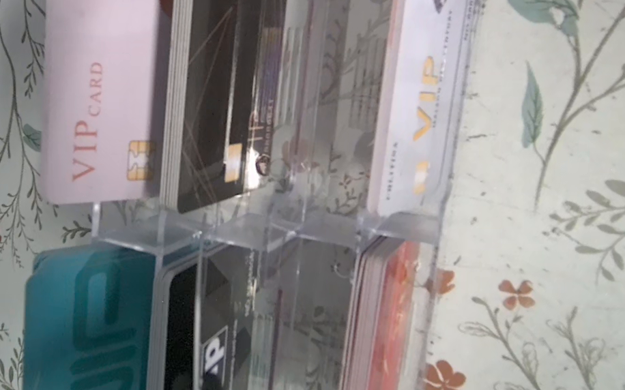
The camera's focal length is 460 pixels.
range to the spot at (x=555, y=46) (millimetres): 190
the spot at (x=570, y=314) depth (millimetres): 208
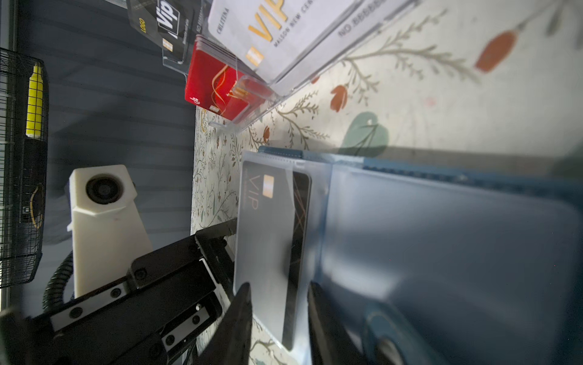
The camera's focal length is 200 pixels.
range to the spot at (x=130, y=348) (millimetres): 126
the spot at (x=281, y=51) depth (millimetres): 107
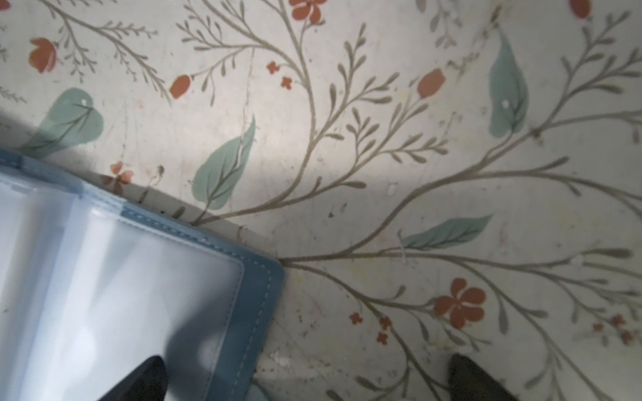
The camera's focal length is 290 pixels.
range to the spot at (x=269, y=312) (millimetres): 97
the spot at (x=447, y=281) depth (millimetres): 97
